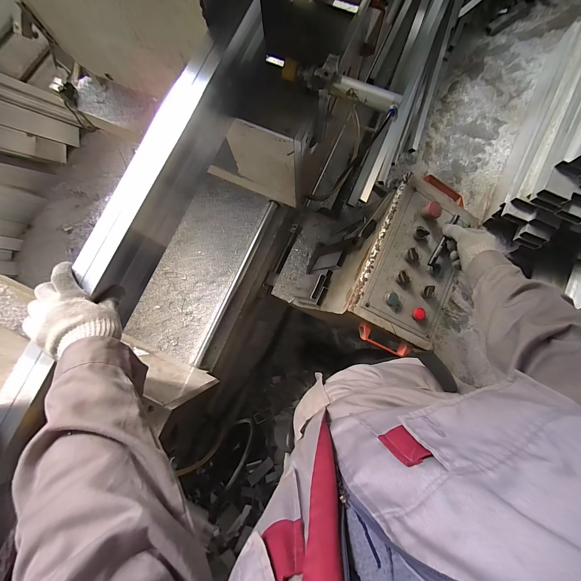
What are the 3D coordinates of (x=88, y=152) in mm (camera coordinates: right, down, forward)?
(-1067, -730, 1475)

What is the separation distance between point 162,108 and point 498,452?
0.625m

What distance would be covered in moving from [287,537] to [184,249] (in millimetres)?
972

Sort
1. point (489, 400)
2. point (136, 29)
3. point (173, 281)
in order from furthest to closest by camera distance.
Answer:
point (173, 281) → point (136, 29) → point (489, 400)

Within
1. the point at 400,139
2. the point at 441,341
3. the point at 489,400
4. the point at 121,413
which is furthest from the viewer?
the point at 400,139

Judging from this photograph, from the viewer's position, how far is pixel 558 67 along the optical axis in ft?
4.923

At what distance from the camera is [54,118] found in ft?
4.549

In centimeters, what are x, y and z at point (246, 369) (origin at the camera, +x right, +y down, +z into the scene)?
(-18.1, 32.8, 115.9)

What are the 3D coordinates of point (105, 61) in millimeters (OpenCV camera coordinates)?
(-471, -581, 711)

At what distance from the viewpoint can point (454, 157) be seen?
1.566m

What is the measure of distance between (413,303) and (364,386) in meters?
0.285

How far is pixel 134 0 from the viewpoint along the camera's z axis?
52.1cm

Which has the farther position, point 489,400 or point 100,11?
point 100,11

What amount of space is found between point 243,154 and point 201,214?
384 mm

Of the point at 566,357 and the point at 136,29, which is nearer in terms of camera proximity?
the point at 566,357

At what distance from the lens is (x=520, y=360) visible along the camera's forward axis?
0.359 m

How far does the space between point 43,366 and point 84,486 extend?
0.905ft

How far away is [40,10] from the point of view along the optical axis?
0.632 m

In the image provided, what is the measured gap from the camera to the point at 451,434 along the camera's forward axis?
230 millimetres

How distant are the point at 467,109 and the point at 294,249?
149.9cm

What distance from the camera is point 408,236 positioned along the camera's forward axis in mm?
638

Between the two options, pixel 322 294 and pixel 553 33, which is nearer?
pixel 322 294

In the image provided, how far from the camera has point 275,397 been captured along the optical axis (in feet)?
4.417
